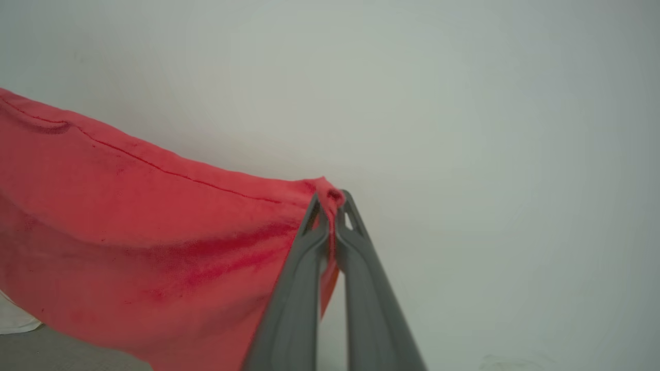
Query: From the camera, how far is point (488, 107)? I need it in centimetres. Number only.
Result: 26
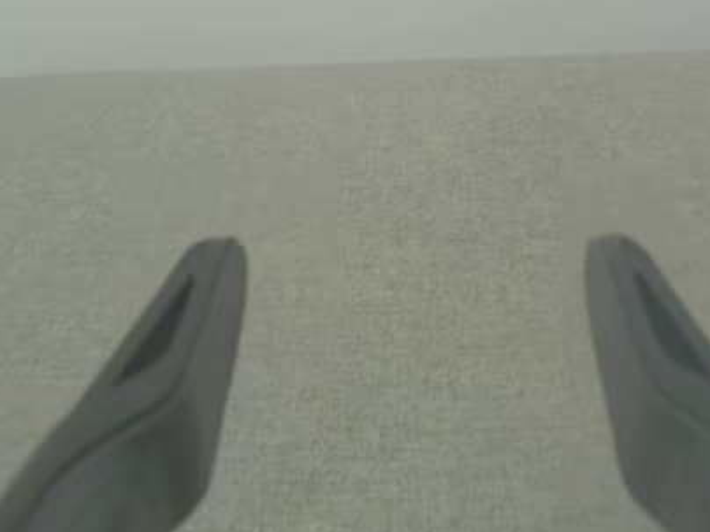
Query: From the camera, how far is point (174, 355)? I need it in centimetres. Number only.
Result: 9
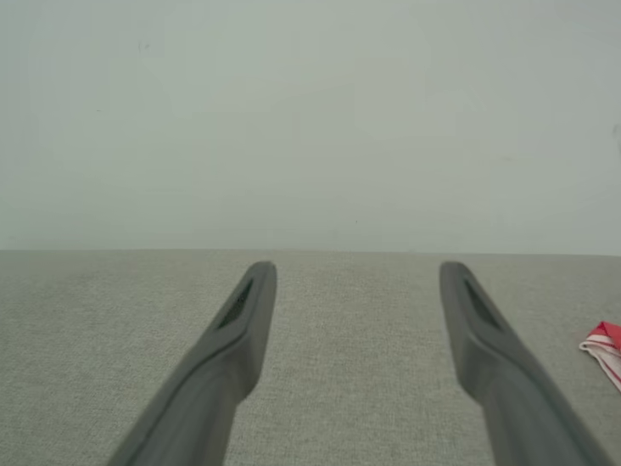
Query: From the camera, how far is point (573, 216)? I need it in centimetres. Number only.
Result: 60
